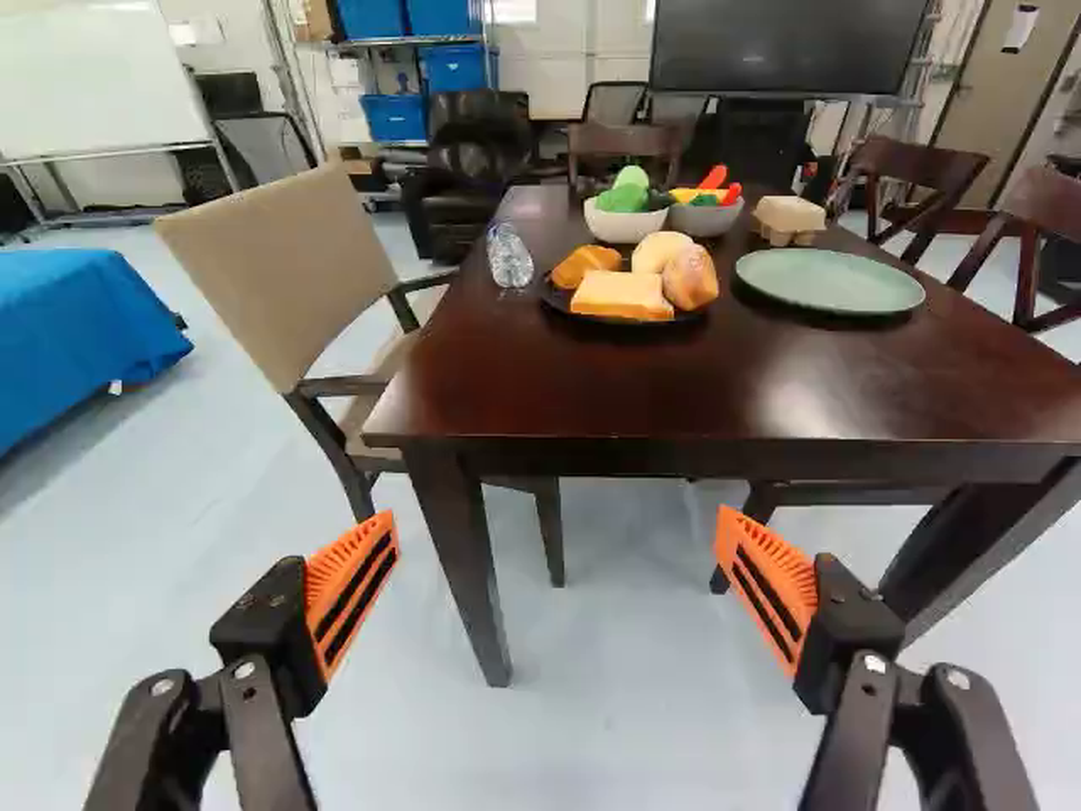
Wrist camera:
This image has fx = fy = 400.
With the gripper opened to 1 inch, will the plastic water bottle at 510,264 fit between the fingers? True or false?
false

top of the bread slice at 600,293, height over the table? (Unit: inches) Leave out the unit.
1.4

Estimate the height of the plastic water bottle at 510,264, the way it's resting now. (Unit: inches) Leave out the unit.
2.2

